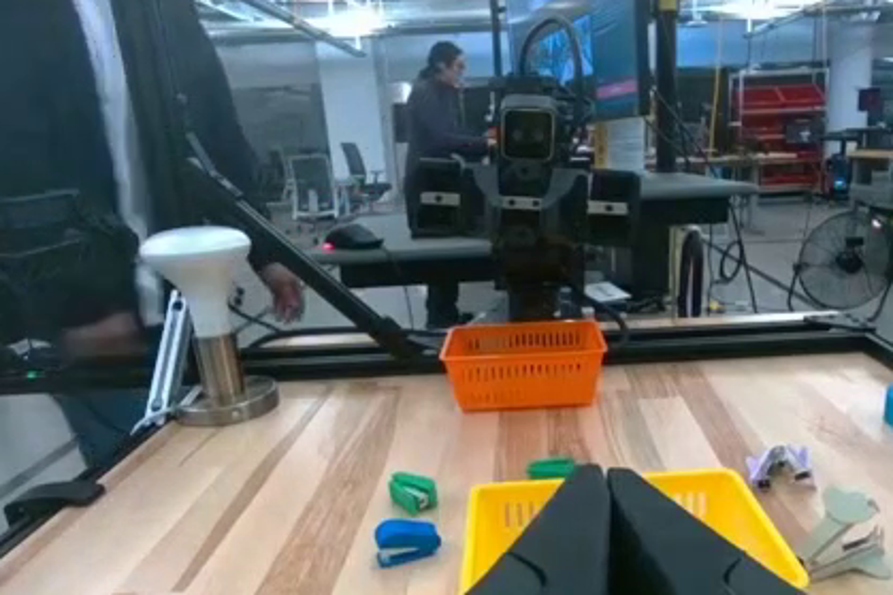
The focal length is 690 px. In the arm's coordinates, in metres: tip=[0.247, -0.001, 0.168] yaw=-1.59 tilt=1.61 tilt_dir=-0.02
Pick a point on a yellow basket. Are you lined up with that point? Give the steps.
Yellow basket: at (712, 493)
Where the gripper would land if lowered straight down: below the image
Gap right in the image ≈ 0.082 m
Gap up in the image ≈ 0.253 m
Image right, in the arm's axes = (cos(yaw), sin(yaw)) = (cos(-1.59), sin(-1.59)) = (-0.019, -1.000)
Image up, in the arm's axes = (-sin(yaw), cos(yaw)) = (1.000, -0.019)
Move = gap right × image right + gap up × image up = 0.082 × (-0.019, -1.000) + 0.253 × (1.000, -0.019) = (0.251, -0.087) m
New position = tip + move = (0.247, -0.001) + (0.251, -0.087) = (0.498, -0.088) m
Distance to move = √(0.251² + (-0.087)²) = 0.266 m
Lined up (within 0.02 m)? 0.266 ≥ 0.02, so no
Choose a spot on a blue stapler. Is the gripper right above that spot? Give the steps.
Blue stapler: at (408, 536)
Where the gripper would land if lowered straight down: below the image
Gap right in the image ≈ -0.097 m
Gap up in the image ≈ 0.271 m
Image right, in the arm's axes = (cos(yaw), sin(yaw)) = (cos(-1.59), sin(-1.59)) = (-0.019, -1.000)
Image up, in the arm's axes = (-sin(yaw), cos(yaw)) = (1.000, -0.019)
Move = gap right × image right + gap up × image up = -0.097 × (-0.019, -1.000) + 0.271 × (1.000, -0.019) = (0.273, 0.092) m
New position = tip + move = (0.247, -0.001) + (0.273, 0.092) = (0.520, 0.091) m
Distance to move = √(0.273² + 0.092²) = 0.288 m
Lined up (within 0.02 m)? 0.288 ≥ 0.02, so no
